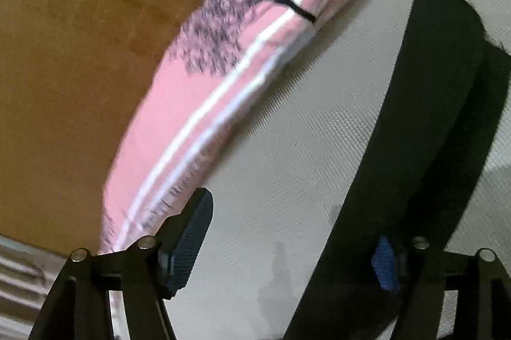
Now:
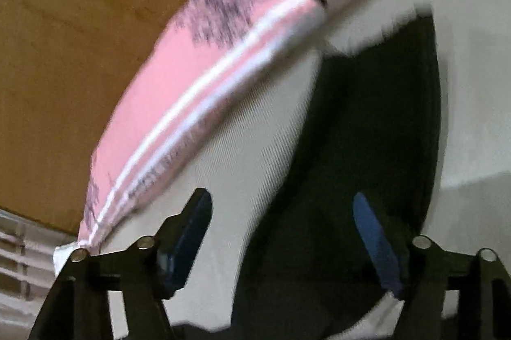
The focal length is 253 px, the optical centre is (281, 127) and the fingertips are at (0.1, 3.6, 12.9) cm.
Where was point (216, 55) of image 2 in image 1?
[211, 83]
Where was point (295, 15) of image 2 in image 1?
[283, 34]
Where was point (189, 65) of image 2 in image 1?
[186, 96]
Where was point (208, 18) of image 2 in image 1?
[199, 47]
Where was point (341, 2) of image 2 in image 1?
[328, 14]
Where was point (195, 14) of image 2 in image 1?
[186, 43]
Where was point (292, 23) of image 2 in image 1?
[281, 42]
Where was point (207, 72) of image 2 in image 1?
[204, 101]
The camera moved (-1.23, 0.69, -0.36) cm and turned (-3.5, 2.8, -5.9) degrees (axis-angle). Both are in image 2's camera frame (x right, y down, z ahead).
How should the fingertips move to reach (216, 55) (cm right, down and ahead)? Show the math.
Match in image 1: (211, 83)
Lens distortion: too large to triangulate
Estimated depth ≈ 26.1 cm
Right of the camera ≈ -7.1 cm
Down from the camera ≈ -7.8 cm
From the fingertips = (right, down, depth) − fingertips = (-7.1, -7.8, 26.1) − (0.1, 3.6, 12.9) = (-7.2, -11.4, 13.2) cm
Would closing now pinch that exact spot? no
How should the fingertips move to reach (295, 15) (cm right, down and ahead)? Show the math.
Match in image 1: (283, 34)
Lens distortion: small
With the camera's turn undone = (283, 34) rotated by (3.5, -2.8, 5.9) degrees = (281, 16)
Parallax in x = 281 − 295 = -14 px
Pixels from centre = 281 − 281 = 0 px
Depth = (focal length × move right − pixels from centre × move ahead) ÷ parallax = (253 × (-1.23) − 0 × (-0.36)) ÷ (-14) = (-311.19 − 0) ÷ (-14) = -311.19 ÷ (-14) = 22.2 cm
Right of the camera ≈ 1.3 cm
Down from the camera ≈ -10.6 cm
From the fingertips = (right, down, depth) − fingertips = (1.3, -10.6, 22.2) − (0.1, 3.6, 12.9) = (1.2, -14.2, 9.3) cm
Would closing now pinch that exact spot? no
